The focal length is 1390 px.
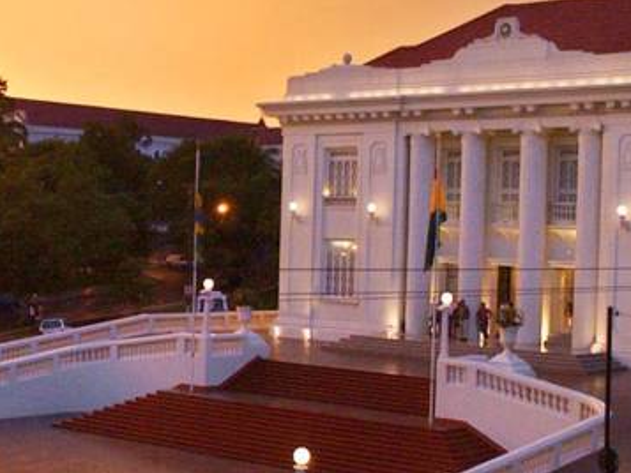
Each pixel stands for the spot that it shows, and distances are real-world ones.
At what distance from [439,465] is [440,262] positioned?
16.9 metres

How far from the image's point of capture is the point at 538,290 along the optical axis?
46.1 meters

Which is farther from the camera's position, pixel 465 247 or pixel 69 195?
pixel 69 195

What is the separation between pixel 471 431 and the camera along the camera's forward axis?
3504cm

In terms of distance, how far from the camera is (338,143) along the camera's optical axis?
5055 cm

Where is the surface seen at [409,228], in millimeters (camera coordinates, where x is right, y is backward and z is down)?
(3182, -48682, -270)

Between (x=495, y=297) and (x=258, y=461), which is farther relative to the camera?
(x=495, y=297)

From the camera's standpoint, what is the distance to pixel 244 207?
75017 mm

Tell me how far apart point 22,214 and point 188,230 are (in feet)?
48.4

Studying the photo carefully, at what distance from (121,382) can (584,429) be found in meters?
15.8

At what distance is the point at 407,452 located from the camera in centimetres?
3363

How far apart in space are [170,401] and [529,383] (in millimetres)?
10435

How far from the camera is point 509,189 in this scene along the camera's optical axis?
48528mm

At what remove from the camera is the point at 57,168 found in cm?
7590

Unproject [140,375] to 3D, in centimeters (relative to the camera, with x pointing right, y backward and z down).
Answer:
(-524, -4135, 417)

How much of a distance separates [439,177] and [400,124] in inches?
142

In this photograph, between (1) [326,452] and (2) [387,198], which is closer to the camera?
(1) [326,452]

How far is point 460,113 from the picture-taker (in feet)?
155

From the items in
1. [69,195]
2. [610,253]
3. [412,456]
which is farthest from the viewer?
[69,195]

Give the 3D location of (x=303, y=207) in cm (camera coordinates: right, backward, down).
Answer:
(-48, -5118, -107)

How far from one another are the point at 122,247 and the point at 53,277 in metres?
6.47

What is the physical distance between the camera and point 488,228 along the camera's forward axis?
48.5 metres

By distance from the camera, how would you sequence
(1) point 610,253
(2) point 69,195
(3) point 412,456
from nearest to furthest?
1. (3) point 412,456
2. (1) point 610,253
3. (2) point 69,195
